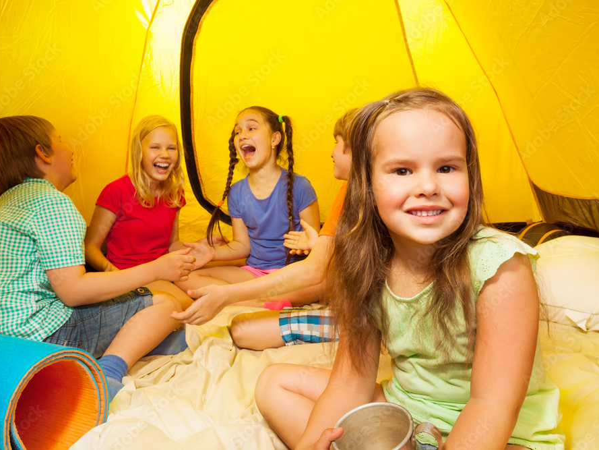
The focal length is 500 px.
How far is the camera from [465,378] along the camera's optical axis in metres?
0.76

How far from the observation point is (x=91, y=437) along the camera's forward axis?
3.08 feet

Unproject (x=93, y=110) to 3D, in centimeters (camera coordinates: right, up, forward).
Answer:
(-72, 40, 172)

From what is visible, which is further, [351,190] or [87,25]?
[87,25]

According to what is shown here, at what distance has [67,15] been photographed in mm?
1502

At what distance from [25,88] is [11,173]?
0.97 feet

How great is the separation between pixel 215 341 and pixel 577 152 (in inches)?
47.3

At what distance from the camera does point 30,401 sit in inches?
40.5

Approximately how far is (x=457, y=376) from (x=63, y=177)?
3.84 ft

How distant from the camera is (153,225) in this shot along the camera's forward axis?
1873mm

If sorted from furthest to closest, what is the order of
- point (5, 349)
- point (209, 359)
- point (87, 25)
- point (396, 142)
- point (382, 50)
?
point (382, 50) → point (87, 25) → point (209, 359) → point (5, 349) → point (396, 142)

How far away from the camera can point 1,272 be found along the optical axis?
1.16 meters

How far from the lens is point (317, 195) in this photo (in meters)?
2.07

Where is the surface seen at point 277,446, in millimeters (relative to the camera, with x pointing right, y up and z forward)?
(-43, -431, 966)

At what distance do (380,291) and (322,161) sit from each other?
1300mm

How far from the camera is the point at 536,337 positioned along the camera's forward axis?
0.69 meters

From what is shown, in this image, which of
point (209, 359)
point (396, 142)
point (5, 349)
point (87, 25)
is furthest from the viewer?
point (87, 25)

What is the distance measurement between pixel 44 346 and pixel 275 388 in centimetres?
44

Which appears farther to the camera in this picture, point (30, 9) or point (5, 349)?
point (30, 9)

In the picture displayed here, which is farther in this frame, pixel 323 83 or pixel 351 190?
pixel 323 83

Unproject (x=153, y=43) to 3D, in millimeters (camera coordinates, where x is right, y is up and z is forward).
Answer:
(-568, 704, 1919)

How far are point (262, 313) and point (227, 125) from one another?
2.94 ft

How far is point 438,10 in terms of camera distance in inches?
71.0
